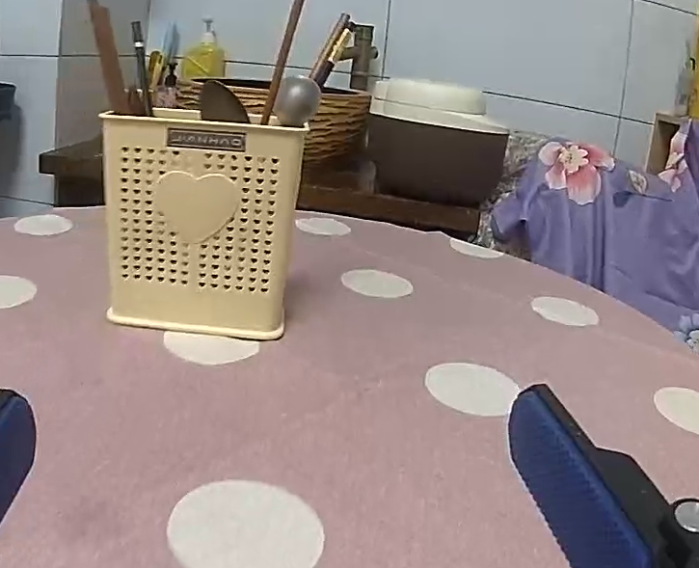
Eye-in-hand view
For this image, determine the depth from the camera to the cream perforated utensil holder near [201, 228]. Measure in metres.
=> 0.391 m
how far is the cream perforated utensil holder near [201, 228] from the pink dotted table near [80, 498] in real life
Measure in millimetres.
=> 206 mm
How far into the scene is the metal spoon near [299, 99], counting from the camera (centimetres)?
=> 40.6 cm
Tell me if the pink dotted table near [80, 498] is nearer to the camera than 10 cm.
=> No
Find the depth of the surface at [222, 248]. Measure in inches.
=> 15.7 in
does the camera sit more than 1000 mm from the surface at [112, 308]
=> No
